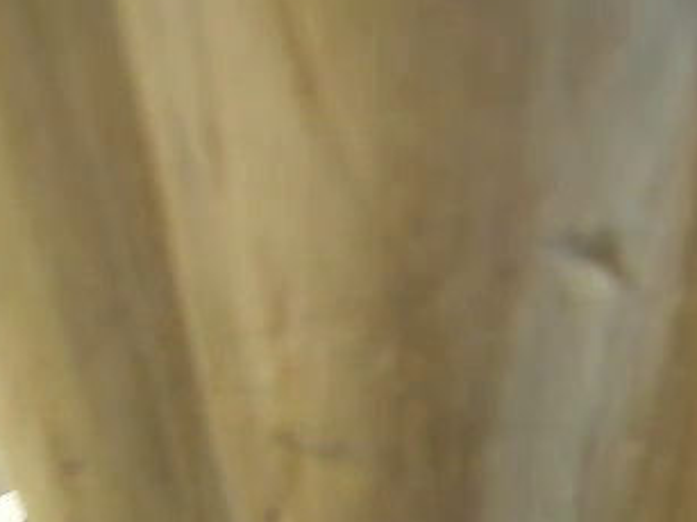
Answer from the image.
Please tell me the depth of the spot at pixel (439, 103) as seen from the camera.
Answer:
Approximately 0.038 metres
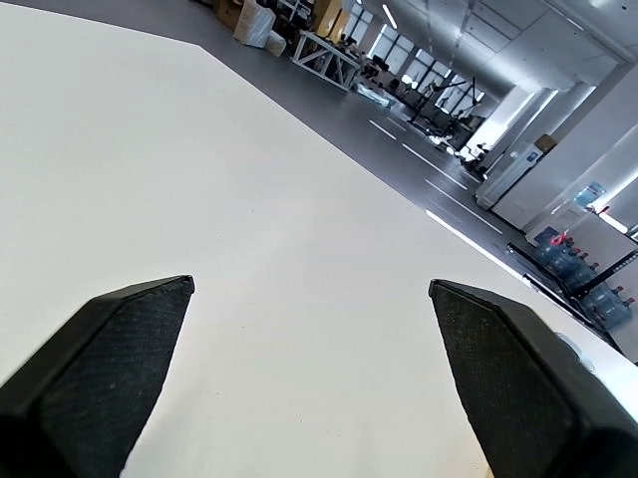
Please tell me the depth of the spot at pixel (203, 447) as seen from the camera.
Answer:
Approximately 0.114 metres
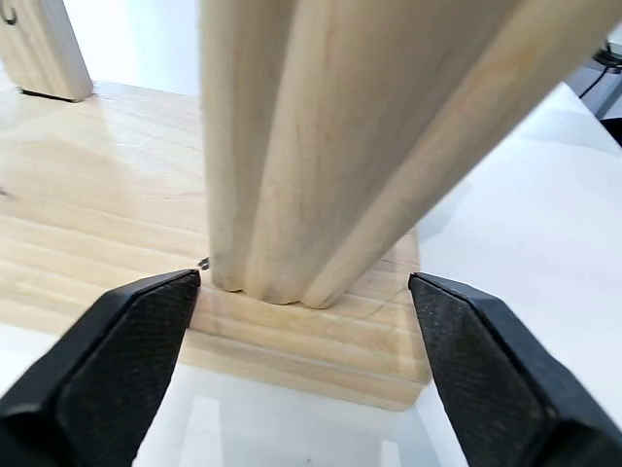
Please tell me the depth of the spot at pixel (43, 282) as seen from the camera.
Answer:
Approximately 0.097 metres
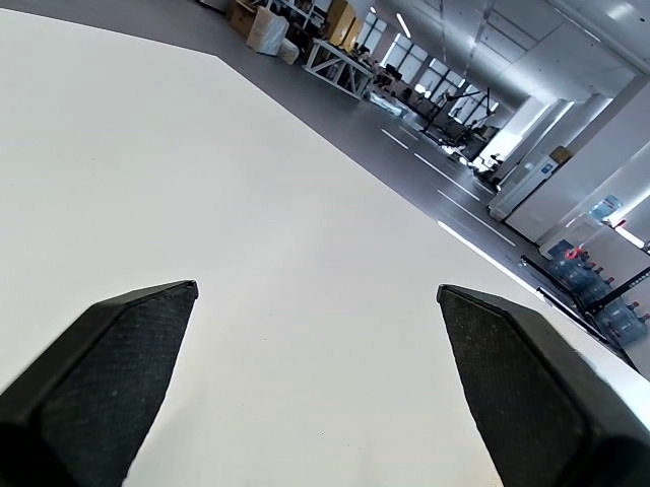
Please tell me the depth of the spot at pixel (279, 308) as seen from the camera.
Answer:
Approximately 0.187 metres
